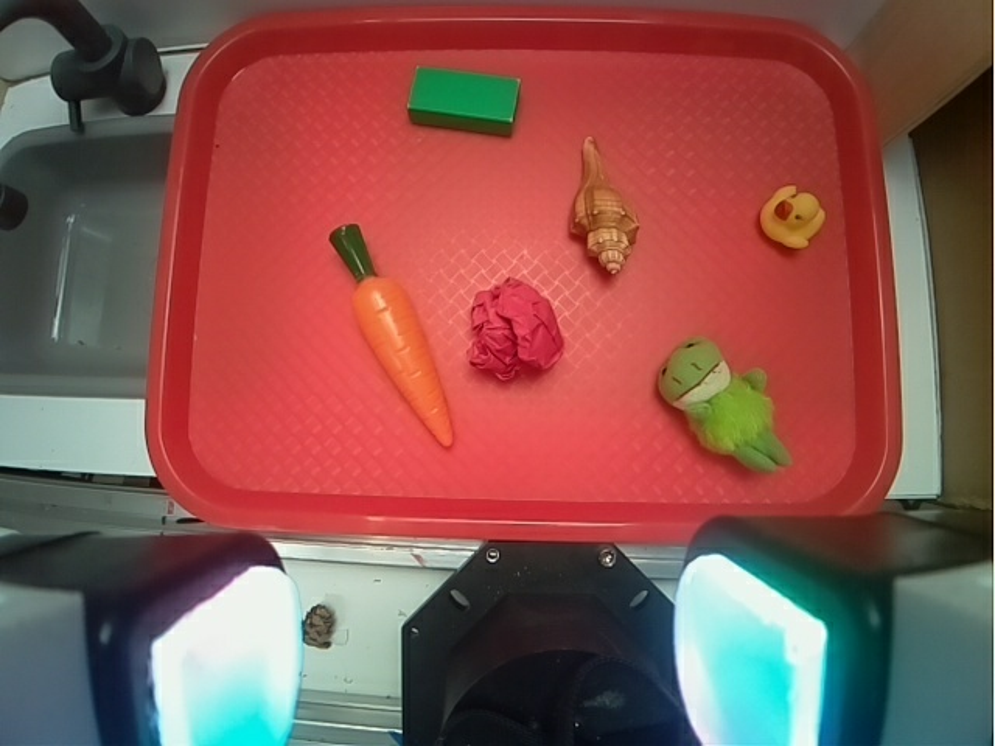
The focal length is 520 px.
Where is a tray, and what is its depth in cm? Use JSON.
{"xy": [280, 451], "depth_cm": 28.7}
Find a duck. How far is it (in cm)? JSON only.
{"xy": [792, 216], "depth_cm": 27.5}
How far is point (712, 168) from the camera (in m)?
0.293
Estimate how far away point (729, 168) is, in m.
0.293
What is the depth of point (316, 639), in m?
0.282
